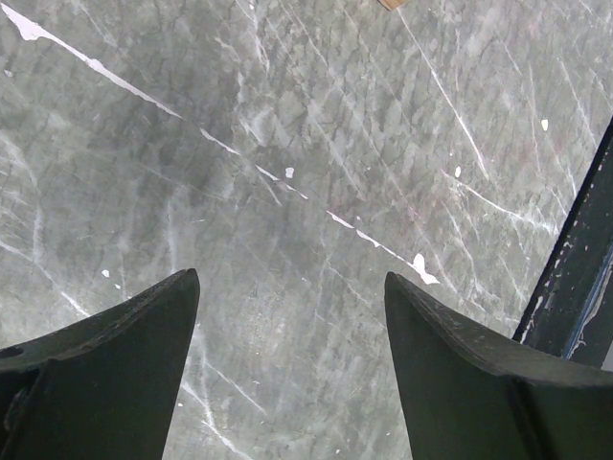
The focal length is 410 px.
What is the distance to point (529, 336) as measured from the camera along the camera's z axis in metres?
0.38

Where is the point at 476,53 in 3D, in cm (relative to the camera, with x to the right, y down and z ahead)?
(13.6, -14.1, 32.8)

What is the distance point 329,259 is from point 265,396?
0.10 m

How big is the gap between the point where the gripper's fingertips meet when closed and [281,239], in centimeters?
13.0

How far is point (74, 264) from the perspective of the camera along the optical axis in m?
0.23

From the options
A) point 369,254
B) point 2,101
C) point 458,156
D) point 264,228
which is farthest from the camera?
point 458,156

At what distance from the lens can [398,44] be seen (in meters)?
0.30

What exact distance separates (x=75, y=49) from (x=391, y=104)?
204 millimetres

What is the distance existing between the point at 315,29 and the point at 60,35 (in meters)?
0.15

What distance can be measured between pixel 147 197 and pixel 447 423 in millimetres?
211

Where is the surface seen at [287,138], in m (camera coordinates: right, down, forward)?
(-0.012, -0.060, 0.274)

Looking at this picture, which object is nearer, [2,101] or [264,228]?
[2,101]

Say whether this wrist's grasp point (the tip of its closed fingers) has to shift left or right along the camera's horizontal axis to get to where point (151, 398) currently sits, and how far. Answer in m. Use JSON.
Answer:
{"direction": "left", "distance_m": 0.034}

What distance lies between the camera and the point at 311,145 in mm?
281

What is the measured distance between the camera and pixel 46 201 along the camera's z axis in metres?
0.22

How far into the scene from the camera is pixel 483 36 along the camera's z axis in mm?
329

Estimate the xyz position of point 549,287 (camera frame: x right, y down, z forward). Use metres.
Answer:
(0.225, 0.053, 0.379)

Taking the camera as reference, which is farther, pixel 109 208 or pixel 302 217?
pixel 302 217

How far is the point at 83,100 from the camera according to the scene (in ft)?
0.75

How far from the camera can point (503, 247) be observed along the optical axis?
0.35 meters

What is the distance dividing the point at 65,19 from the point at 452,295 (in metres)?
0.32

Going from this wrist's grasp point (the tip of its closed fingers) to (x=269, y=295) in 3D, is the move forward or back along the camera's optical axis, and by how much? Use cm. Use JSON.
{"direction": "forward", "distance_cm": 12.8}

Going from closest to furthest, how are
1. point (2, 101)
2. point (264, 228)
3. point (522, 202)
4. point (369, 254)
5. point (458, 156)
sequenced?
point (2, 101)
point (264, 228)
point (369, 254)
point (458, 156)
point (522, 202)

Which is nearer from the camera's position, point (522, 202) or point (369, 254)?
point (369, 254)

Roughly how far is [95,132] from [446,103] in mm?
248

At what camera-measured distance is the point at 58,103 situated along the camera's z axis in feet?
0.73

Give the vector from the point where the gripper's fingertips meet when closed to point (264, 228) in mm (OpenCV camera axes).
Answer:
(-22, -19, 124)
